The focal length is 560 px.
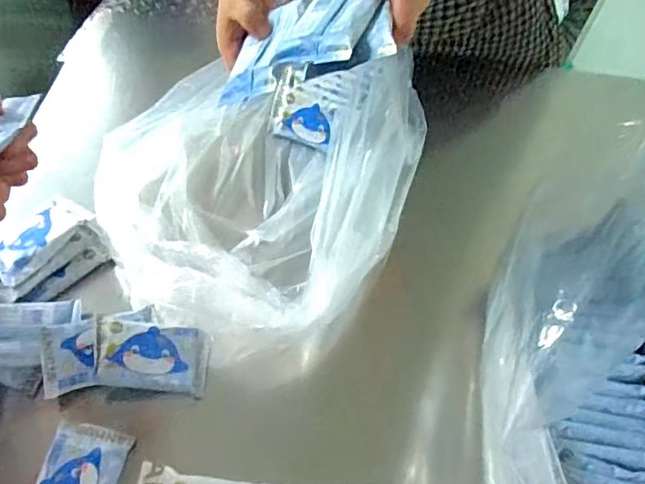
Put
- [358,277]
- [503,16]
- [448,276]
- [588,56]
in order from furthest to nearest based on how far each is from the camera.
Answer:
[588,56]
[448,276]
[503,16]
[358,277]

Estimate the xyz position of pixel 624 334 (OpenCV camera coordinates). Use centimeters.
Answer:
(35.1, 10.7, 66.5)

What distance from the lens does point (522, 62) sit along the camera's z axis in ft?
3.368

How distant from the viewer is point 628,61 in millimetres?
1545

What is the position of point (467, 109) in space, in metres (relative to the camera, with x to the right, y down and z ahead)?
(0.289, -0.264, 1.126)

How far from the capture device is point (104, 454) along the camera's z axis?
600mm

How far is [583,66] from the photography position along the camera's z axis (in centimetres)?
173.0

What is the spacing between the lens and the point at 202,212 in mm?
780

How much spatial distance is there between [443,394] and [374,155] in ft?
1.159

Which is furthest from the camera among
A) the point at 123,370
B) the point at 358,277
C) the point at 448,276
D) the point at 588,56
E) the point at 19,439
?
the point at 588,56

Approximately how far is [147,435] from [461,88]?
0.837 metres

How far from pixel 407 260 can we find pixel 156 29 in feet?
2.902

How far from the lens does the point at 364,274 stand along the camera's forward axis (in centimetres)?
70.3

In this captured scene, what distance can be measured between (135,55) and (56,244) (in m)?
0.853

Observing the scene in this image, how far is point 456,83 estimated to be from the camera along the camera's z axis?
106.1cm

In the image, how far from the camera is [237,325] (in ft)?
2.080

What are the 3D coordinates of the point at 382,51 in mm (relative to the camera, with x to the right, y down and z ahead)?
(52, -165, 482)

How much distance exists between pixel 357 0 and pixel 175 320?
446 millimetres

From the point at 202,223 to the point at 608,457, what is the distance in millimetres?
555

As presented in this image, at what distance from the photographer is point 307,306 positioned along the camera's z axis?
651 mm

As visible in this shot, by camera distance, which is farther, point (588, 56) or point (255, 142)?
point (588, 56)

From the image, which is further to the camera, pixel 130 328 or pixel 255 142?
pixel 255 142

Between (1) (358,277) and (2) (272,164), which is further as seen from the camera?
(2) (272,164)
